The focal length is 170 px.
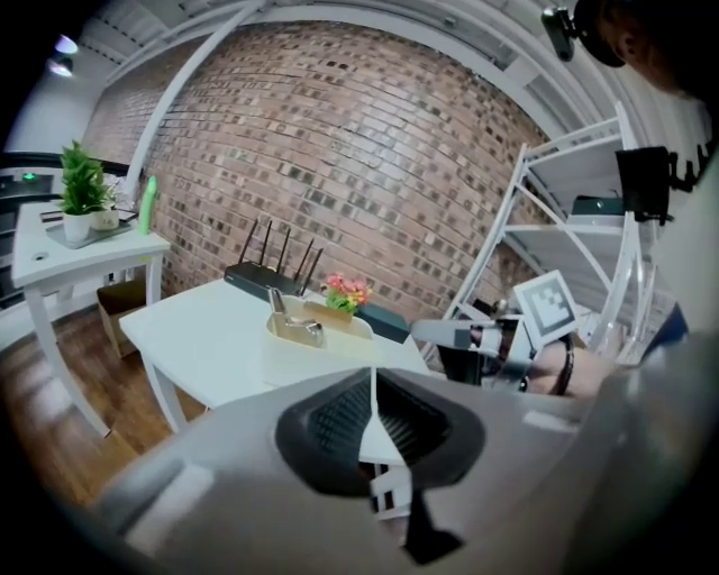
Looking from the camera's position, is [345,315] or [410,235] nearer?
[345,315]

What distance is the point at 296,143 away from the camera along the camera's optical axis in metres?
0.583

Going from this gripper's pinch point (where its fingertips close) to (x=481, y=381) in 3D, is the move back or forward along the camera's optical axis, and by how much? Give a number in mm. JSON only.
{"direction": "forward", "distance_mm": 45}

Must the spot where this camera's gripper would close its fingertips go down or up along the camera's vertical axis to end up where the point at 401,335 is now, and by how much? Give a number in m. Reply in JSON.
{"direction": "down", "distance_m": 0.140}

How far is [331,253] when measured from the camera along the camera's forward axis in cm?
71.6

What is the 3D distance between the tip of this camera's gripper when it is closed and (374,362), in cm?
18.5

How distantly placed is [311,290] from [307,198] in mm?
403

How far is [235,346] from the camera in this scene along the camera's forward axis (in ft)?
0.966

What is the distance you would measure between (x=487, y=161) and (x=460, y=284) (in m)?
0.647

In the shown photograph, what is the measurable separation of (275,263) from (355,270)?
0.366 metres

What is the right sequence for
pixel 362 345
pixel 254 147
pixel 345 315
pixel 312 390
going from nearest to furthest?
pixel 312 390, pixel 362 345, pixel 345 315, pixel 254 147

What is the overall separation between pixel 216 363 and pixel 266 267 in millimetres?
473

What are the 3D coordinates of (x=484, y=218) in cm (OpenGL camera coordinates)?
(58.4, 33.2, -68.7)

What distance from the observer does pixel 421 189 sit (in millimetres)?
656

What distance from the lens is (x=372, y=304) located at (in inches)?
29.39

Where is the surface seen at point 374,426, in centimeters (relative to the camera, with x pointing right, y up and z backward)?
(2.1, -27.5, -27.7)

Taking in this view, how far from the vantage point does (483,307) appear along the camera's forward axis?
640mm

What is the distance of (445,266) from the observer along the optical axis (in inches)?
29.31

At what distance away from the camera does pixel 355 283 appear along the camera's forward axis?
1.681 ft

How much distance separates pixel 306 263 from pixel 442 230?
62.3cm

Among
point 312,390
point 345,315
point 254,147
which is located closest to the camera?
point 312,390

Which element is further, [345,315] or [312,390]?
[345,315]

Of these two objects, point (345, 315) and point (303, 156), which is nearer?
point (345, 315)

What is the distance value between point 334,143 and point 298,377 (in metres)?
0.841

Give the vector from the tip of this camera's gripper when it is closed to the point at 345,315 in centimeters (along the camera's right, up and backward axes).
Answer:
(-4.9, -1.0, -26.2)

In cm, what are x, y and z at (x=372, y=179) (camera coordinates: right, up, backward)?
(3.5, 45.4, -64.2)

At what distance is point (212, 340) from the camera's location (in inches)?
10.64
